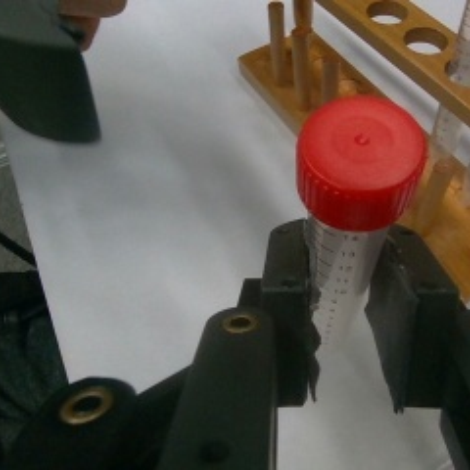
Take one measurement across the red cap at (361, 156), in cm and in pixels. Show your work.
Physical size: about 1.9 cm
Opposite edges: (361, 96), (361, 230)
Size in the image = 230 - 96 = 134 px
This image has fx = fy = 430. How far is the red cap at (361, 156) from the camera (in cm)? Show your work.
Depth = focal length * physical size / size in the image = 430 * 1.9 / 134 = 6.1 cm
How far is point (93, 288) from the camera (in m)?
0.241
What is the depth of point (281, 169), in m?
0.286
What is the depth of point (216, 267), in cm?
24.7
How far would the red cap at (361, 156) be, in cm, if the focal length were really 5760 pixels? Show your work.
Depth = focal length * physical size / size in the image = 5760 * 1.9 / 134 = 81.7 cm
